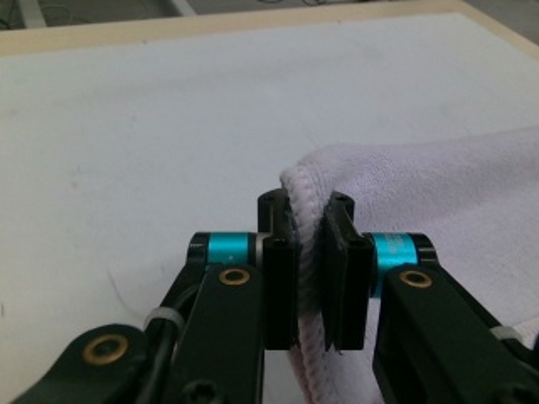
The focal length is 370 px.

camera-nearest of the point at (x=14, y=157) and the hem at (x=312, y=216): The hem at (x=312, y=216)
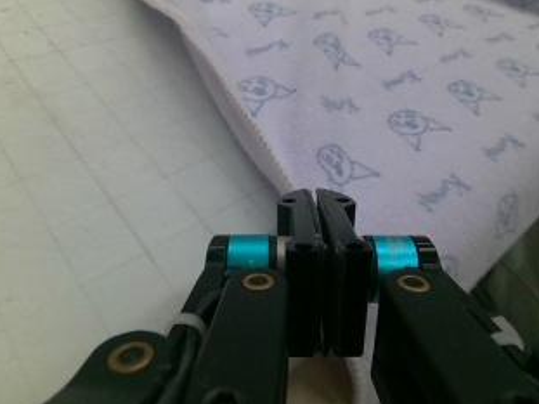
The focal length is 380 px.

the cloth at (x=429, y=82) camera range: 8.1 in
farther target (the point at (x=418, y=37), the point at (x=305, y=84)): The point at (x=418, y=37)
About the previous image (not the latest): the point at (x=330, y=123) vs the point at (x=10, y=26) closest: The point at (x=330, y=123)
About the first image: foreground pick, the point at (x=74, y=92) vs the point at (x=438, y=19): The point at (x=74, y=92)
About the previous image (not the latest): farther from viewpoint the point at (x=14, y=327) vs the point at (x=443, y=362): The point at (x=14, y=327)
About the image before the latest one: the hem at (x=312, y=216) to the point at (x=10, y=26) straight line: 67.5 in
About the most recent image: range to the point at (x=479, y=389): 1.9 in
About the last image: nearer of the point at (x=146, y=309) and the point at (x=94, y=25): The point at (x=146, y=309)
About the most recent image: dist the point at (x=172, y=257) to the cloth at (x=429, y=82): 6.7 in
